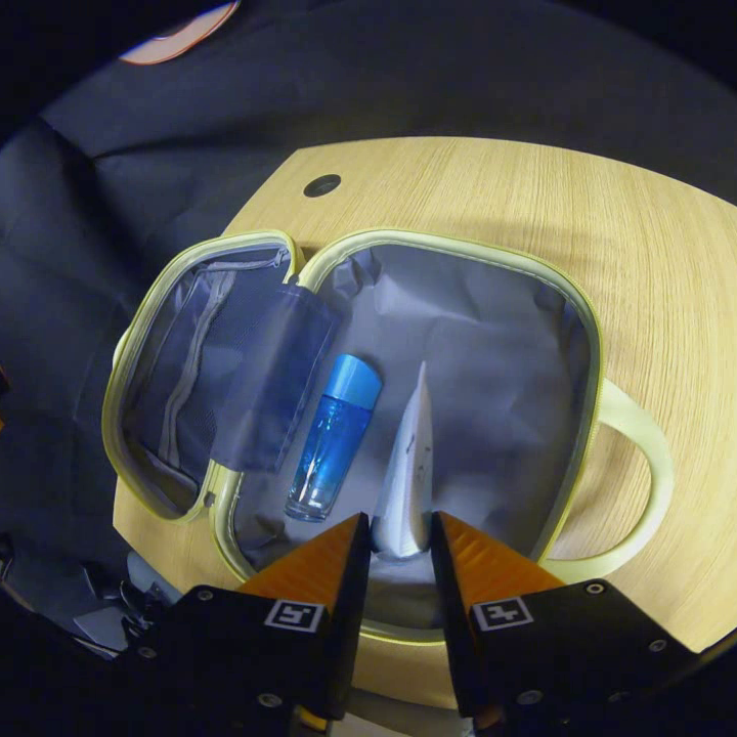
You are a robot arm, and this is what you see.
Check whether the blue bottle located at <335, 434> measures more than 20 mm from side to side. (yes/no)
Yes
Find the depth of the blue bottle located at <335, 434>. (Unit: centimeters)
22.7
